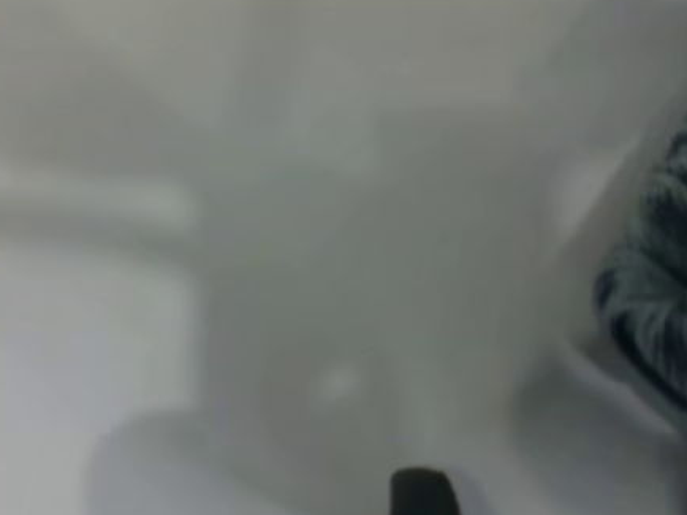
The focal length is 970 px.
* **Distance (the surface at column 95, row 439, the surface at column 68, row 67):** 46 mm.
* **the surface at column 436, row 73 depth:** 127 mm.
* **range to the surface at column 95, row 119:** 120 mm.
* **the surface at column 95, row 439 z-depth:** 119 mm.
